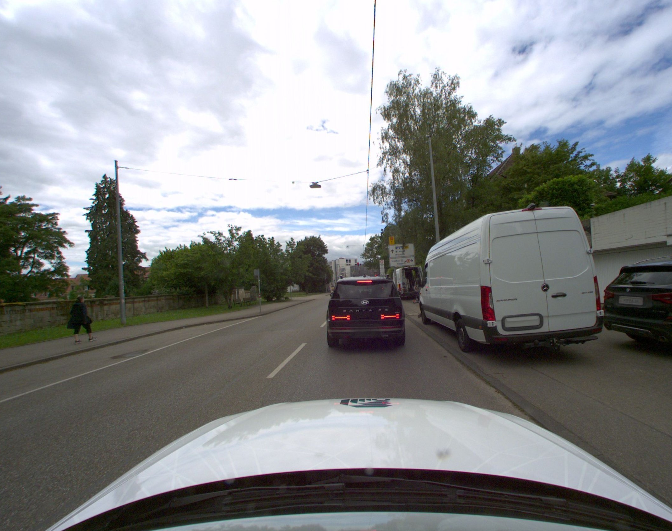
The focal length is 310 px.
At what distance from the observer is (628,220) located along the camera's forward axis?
990 centimetres

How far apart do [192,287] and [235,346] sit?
2524 cm

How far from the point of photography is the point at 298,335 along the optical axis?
30.6 feet

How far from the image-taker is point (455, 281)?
639 centimetres

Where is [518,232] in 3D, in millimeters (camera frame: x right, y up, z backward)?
(3058, 547, -4934)

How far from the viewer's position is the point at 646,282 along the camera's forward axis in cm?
475

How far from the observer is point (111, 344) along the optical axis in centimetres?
1107

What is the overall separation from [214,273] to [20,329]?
11146 millimetres

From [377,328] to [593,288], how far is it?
13.1ft

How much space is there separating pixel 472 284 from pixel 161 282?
31.3m

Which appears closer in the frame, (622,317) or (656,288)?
(656,288)

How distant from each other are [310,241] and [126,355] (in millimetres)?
53481

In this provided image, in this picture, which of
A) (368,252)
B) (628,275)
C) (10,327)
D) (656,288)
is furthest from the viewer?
(368,252)

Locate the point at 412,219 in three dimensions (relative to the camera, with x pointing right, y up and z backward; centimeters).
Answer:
(552, 317, -2159)

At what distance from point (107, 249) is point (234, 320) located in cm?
4070

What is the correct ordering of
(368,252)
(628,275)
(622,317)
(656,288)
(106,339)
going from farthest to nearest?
(368,252), (106,339), (628,275), (622,317), (656,288)

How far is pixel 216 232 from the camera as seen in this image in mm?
23603

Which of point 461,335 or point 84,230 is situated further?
point 84,230

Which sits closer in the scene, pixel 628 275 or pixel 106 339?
pixel 628 275

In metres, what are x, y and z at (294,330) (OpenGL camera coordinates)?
(-1.38, -2.20, -10.51)

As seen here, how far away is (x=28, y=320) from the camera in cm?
1506

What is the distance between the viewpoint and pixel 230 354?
7.31 m

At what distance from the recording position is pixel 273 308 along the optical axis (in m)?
24.3
